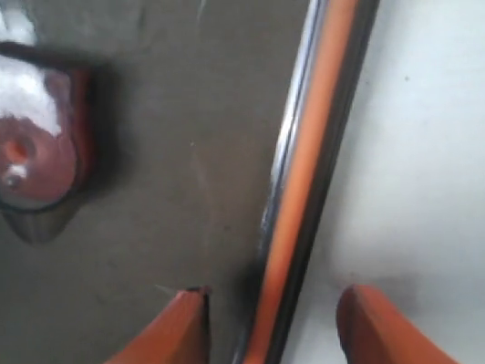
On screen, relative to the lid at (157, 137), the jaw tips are lower.
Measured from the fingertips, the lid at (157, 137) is 59mm away.
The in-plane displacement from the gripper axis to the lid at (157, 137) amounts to 33mm left and 45mm up.
